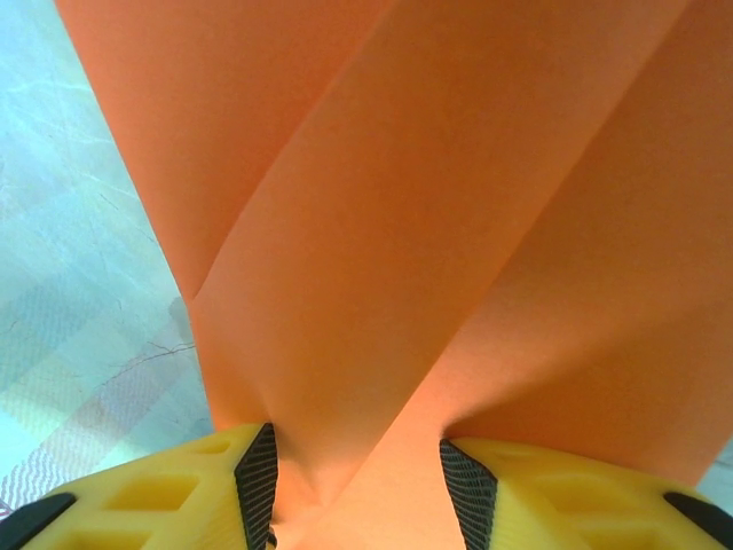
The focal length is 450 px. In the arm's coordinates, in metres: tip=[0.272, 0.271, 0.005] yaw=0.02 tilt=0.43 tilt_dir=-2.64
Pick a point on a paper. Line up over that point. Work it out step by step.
Paper: pixel (435, 206)
Going straight down, the gripper lands at: (368, 446)
Error right in the image ≈ 0.009 m
Error up in the image ≈ 0.058 m
Image right, in the arm's axes = (cos(yaw), sin(yaw)) = (cos(0.02), sin(0.02)) = (1.000, 0.020)
Image up, in the arm's axes = (-sin(yaw), cos(yaw)) = (-0.020, 1.000)
Move = error right · image right + error up · image up = 0.009 · (1.000, 0.020) + 0.058 · (-0.020, 1.000) = (0.008, 0.058) m
Target = tip + move = (0.272, 0.271) + (0.008, 0.058) = (0.280, 0.329) m
Distance to move = √(0.008² + 0.058²) = 0.059 m
Already lined up (within 0.02 m)? 0.059 ≥ 0.02, so no
